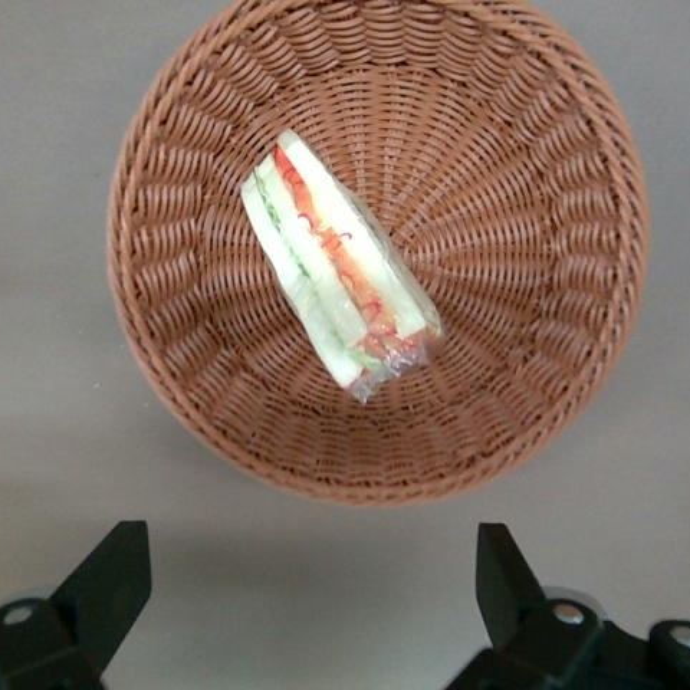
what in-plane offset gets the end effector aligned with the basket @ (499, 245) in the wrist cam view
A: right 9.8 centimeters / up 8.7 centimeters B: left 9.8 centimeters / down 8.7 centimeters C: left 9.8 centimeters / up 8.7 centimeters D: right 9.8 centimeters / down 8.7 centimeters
A
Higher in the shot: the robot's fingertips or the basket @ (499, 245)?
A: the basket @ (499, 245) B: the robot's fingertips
A
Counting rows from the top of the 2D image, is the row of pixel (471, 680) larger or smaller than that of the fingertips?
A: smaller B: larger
B
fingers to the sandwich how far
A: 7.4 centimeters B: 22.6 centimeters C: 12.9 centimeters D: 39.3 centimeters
C
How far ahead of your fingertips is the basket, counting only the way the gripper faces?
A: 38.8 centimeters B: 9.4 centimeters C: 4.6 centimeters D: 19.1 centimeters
D
